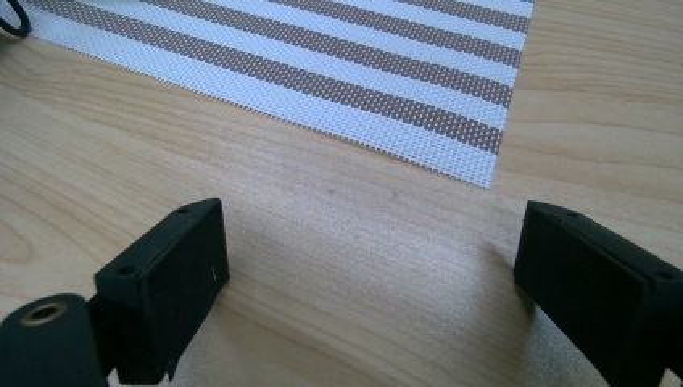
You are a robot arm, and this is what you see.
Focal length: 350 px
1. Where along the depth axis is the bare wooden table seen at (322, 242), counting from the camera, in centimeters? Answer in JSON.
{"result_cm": 10.6}
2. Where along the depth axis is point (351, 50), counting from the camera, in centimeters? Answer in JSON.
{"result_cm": 14.5}
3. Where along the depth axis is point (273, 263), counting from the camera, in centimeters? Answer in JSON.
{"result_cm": 10.3}
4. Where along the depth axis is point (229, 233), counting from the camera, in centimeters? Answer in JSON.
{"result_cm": 10.8}
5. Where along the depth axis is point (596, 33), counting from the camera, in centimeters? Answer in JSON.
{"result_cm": 15.1}
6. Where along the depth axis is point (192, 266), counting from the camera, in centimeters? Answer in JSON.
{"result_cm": 7.0}
